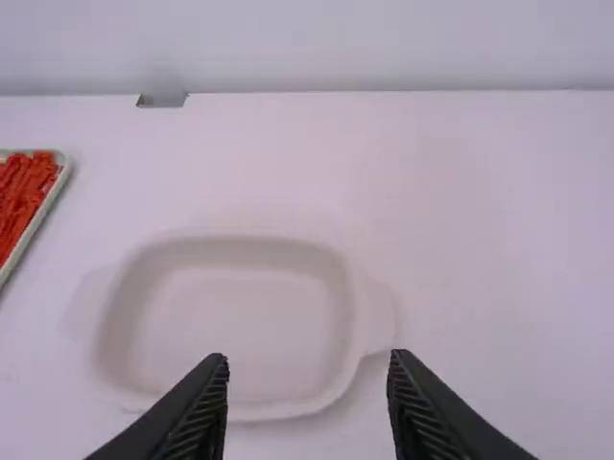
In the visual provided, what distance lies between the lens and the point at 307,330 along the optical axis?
0.972 feet

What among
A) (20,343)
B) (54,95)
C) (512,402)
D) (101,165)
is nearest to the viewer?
(512,402)

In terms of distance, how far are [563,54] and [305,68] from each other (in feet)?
1.05

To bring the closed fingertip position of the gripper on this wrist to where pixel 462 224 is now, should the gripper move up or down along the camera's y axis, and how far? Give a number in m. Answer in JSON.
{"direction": "up", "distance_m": 0.044}

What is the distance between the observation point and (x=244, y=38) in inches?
18.29

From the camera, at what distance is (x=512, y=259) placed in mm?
333

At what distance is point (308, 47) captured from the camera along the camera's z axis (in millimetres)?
469

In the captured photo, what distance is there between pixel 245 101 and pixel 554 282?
40.3cm

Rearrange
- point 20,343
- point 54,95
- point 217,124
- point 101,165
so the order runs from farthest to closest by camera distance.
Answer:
point 54,95
point 217,124
point 101,165
point 20,343

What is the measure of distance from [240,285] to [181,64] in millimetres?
335

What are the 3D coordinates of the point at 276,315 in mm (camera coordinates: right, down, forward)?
(-25, 66, 305)

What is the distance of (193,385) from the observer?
7.3 cm

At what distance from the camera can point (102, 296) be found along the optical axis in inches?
10.92

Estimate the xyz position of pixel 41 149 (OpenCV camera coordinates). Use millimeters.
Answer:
(-306, -98, 427)

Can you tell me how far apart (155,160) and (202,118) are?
8.7cm

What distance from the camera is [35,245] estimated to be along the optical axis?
358 millimetres

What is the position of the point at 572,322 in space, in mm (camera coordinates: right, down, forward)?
(210, 70, 296)

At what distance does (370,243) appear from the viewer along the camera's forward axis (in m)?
0.35

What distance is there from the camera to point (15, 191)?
0.39 meters

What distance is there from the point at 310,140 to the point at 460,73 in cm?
22.4

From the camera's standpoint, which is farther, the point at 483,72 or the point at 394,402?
the point at 483,72

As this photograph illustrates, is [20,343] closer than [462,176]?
Yes

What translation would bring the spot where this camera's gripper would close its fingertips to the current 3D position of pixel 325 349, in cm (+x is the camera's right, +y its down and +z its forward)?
(1.2, 5.2, 18.9)

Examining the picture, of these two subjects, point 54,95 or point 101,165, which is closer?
point 101,165

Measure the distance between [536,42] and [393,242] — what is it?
0.33 m

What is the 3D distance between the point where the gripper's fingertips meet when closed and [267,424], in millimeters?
185

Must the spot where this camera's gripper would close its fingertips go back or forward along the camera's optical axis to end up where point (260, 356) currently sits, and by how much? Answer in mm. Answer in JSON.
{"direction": "forward", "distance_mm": 191}
